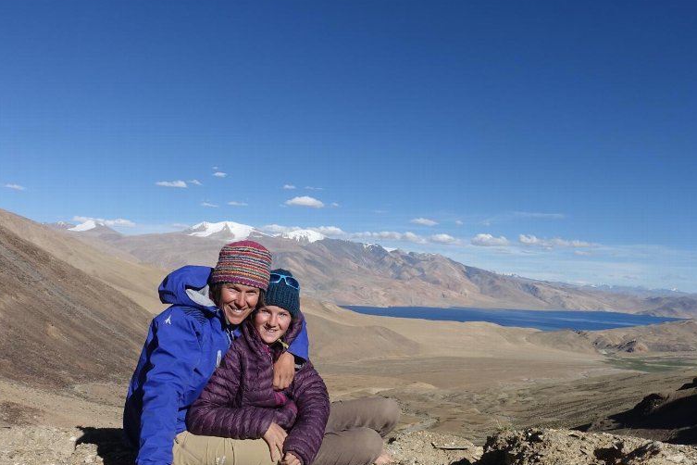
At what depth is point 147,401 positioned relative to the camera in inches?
115

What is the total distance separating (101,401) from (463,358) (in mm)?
34165

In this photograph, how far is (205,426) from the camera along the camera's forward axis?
10.3 ft

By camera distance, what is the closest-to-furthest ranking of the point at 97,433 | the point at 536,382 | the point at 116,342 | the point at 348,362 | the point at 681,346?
the point at 97,433 < the point at 116,342 < the point at 536,382 < the point at 348,362 < the point at 681,346

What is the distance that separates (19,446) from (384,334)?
4648cm

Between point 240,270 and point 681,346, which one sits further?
point 681,346

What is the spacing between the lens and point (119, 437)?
166 inches

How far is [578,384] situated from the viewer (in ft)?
84.7

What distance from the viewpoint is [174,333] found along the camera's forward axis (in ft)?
10.0

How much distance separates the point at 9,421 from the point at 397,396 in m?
16.6

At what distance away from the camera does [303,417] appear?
11.0ft

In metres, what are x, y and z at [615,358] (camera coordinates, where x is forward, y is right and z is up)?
(48.03, 25.22, -12.00)

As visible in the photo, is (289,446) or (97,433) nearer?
(289,446)

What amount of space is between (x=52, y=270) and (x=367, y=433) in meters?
24.7

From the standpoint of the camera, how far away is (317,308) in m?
55.7

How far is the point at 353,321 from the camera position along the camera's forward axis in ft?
185

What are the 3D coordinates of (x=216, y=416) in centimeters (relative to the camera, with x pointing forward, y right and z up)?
(313, -74, -106)

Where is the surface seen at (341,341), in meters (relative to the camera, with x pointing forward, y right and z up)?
(44.13, -0.48, -9.02)

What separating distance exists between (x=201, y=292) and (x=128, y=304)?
26.9 m

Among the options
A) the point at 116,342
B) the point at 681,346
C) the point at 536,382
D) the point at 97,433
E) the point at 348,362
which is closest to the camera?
the point at 97,433

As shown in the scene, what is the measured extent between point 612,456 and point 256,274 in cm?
244

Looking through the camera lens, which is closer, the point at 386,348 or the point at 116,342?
the point at 116,342

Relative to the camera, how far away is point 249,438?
321cm
